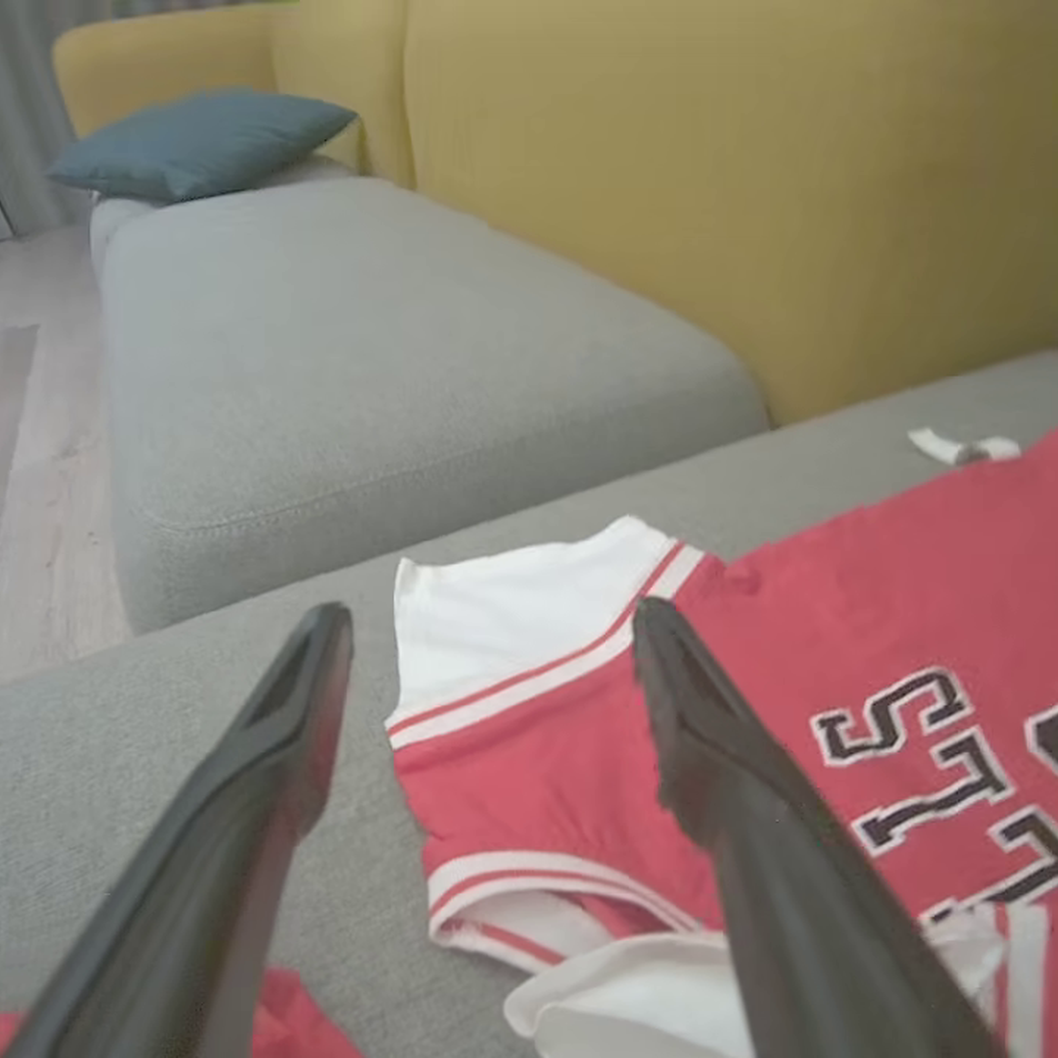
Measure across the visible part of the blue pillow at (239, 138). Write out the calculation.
Physical span ≈ 65.2 cm
Edges: (49, 176), (355, 115)
Apparent span = √((355 − 49)² + (176 − 115)²) = 312 px
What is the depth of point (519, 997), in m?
0.184
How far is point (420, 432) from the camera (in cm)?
54.5
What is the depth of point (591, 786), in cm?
24.6
